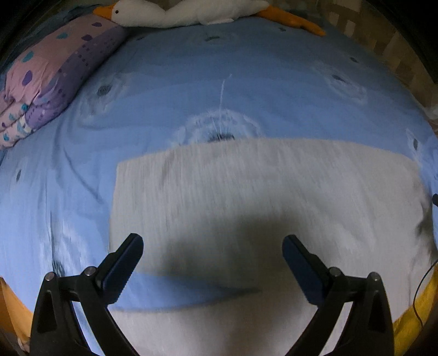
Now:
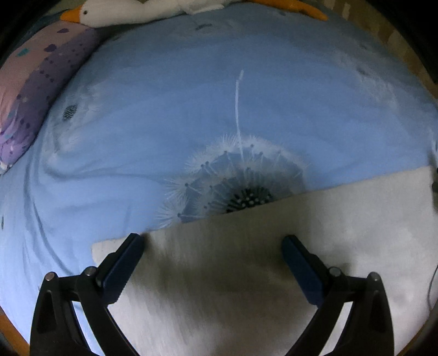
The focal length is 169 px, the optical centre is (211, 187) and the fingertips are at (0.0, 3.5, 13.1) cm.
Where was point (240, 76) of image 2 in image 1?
[229, 77]
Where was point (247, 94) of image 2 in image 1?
[230, 88]
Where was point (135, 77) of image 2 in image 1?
[157, 71]
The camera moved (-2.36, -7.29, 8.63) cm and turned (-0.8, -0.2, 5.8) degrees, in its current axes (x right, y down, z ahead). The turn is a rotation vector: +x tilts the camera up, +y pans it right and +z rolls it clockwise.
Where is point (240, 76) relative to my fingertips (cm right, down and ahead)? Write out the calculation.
Match in image 1: (229, 77)
Lens distortion: too large to triangulate
Depth by eye ≈ 16.9 cm
Right of the camera ≈ 3.5 cm
Down from the camera ≈ -13.3 cm
From the fingertips = (right, down, depth) − fingertips = (3.5, -13.3, 16.9) − (0.0, 3.5, 13.1) = (3.5, -16.8, 3.8) cm
Between the fingers? no
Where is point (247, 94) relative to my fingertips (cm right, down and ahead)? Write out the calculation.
Match in image 1: (230, 88)
Lens distortion: too large to triangulate
Depth by eye ≈ 15.8 cm
Right of the camera ≈ 3.9 cm
Down from the camera ≈ -10.0 cm
From the fingertips = (right, down, depth) − fingertips = (3.9, -10.0, 15.8) − (0.0, 3.5, 13.1) = (3.9, -13.5, 2.7) cm
Between the fingers? no
